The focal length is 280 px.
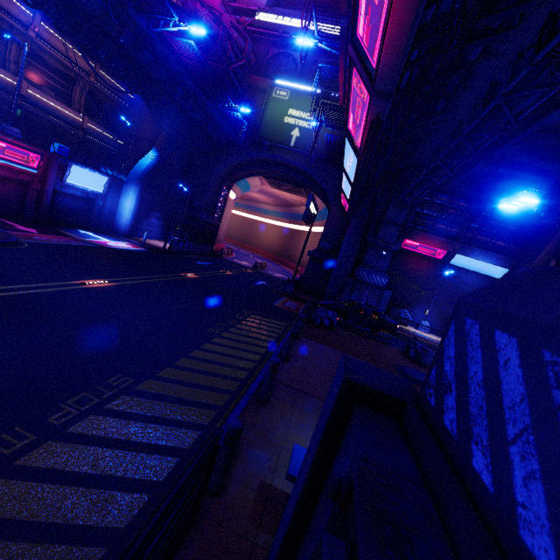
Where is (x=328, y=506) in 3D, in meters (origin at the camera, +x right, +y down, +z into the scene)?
(0.36, 1.69, 2.09)

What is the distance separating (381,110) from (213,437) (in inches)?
371

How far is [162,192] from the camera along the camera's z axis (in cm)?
2784

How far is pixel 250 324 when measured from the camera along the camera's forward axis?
12.6 m

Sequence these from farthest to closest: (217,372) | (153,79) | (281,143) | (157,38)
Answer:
(281,143) > (153,79) > (157,38) > (217,372)

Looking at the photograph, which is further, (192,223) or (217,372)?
(192,223)

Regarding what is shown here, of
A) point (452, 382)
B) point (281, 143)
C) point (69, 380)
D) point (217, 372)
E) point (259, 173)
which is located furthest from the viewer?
point (259, 173)

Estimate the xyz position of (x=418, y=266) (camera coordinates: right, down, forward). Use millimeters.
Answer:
(13474, -1318, 27203)

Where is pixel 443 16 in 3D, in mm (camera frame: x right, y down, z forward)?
(4708, -7611, 8078)

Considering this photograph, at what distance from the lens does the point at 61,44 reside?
21.6 metres

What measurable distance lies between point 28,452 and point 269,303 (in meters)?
14.6

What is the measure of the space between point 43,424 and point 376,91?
401 inches

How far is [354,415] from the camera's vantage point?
88.8 inches

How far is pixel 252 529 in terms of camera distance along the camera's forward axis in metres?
3.64

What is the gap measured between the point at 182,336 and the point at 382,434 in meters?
8.12

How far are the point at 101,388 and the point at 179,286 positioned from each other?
9.82 metres

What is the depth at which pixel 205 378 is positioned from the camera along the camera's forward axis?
23.4 ft

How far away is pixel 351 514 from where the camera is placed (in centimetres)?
131

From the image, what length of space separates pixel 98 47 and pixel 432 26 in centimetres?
1649

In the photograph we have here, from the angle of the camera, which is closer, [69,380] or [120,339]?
[69,380]

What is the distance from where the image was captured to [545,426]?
1.16 metres

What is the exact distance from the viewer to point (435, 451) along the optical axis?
174 cm
